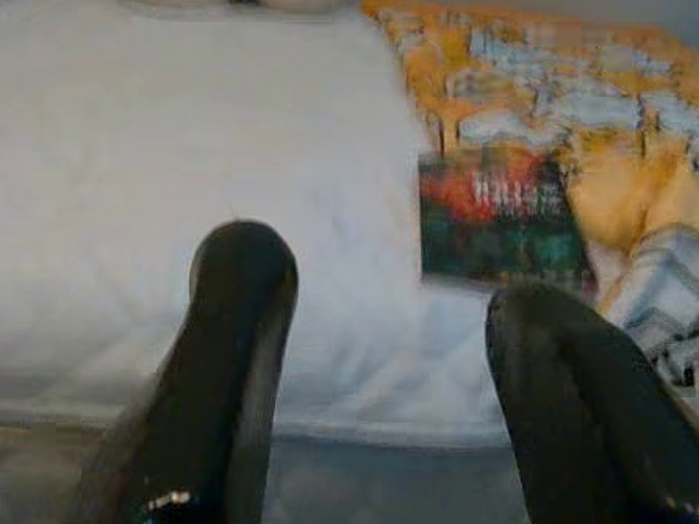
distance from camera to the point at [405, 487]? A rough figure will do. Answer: 49 centimeters or so.
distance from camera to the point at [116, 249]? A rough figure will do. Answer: 50 centimeters or so.
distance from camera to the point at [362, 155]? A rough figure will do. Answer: 69 centimeters or so.
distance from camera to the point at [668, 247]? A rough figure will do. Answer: 50 centimeters or so.
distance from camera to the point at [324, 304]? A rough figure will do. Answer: 48 centimeters or so.
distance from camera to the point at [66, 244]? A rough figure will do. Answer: 49 centimeters or so.
